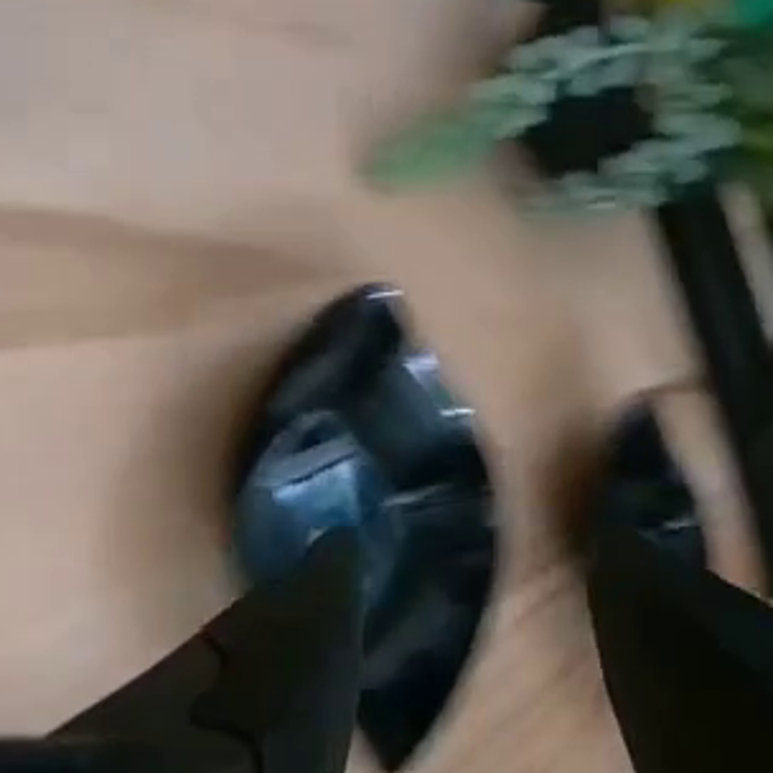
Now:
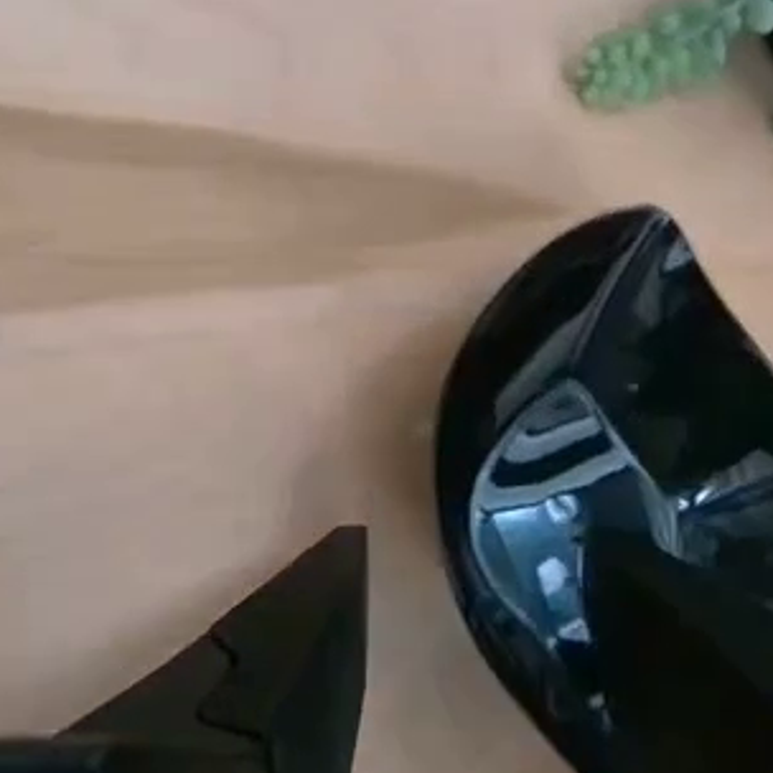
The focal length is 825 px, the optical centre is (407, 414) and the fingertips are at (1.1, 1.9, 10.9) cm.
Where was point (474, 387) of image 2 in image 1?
[261, 413]
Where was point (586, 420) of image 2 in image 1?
[338, 438]
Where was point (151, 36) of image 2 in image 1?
[46, 141]
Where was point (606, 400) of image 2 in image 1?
[354, 422]
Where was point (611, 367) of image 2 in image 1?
[358, 400]
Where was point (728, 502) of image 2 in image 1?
[430, 500]
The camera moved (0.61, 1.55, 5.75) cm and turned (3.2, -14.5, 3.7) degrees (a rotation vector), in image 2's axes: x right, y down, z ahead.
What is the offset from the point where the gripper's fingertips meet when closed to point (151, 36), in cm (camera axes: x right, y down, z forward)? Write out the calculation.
Same point in image 1: (46, 141)
Lens distortion: small
Corrected for the turn = (46, 141) rotated by (-3.2, 14.5, -3.7) degrees = (264, 225)
Parallax in y = 225 - 36 = 189 px
Pixels from centre = 225 - 414 = -189 px
Depth = (focal length * move down - pixels from centre * move ahead) / parallax = (825 * 1.55 - (-189) * 5.75) / 189 = (1278.75 - (-1086.75)) / 189 = 2365.5 / 189 = 12.5 cm
Right of the camera = (x - centre x) * depth / focal length = (151 - 407) * 12.5 / 825 = -3.9 cm
Down from the camera = (y - centre y) * depth / focal length = (36 - 414) * 12.5 / 825 = -5.7 cm
Offset = (right, down, depth) - fingertips = (-3.9, -5.7, 12.5) - (1.1, 1.9, 10.9) = (-5.0, -7.6, 1.6) cm
Between the fingers? no
